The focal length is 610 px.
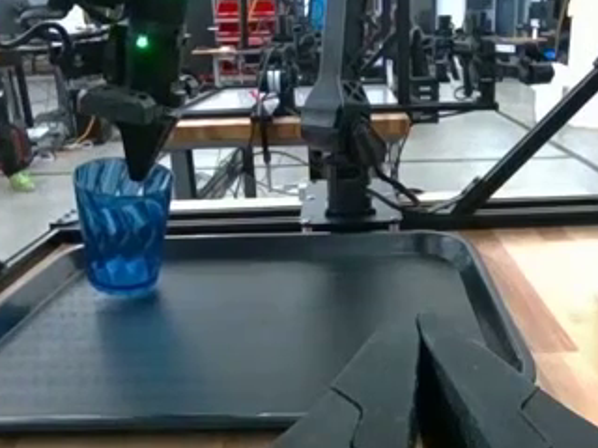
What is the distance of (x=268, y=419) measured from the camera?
0.389m

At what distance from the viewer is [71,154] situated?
5379 mm

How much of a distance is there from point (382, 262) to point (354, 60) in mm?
243

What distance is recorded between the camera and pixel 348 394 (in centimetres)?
7.2

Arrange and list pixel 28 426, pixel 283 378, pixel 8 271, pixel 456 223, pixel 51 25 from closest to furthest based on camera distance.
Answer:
pixel 28 426 < pixel 283 378 < pixel 51 25 < pixel 8 271 < pixel 456 223

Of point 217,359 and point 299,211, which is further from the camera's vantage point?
point 299,211

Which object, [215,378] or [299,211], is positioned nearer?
[215,378]

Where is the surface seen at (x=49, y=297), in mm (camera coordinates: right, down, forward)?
(-250, 75, 639)

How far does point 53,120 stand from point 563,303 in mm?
5698

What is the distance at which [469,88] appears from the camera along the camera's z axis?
1970mm

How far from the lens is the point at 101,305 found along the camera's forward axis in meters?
0.618

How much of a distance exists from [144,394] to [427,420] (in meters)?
0.407

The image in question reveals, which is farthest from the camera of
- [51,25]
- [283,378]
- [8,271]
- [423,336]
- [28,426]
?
[8,271]

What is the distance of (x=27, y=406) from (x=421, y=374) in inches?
17.37

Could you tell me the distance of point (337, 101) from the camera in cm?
71.3

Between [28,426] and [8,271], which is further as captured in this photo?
[8,271]

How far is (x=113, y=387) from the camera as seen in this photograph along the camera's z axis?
0.471 meters

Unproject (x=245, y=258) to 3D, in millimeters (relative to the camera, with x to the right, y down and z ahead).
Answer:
(-60, 41, 719)

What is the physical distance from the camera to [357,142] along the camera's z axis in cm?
72.5

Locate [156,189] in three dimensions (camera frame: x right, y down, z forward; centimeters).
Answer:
(-14.0, -3.4, 62.3)

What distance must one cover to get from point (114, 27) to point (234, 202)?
0.367m

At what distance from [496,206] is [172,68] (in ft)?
1.455

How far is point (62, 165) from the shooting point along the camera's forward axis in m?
5.040
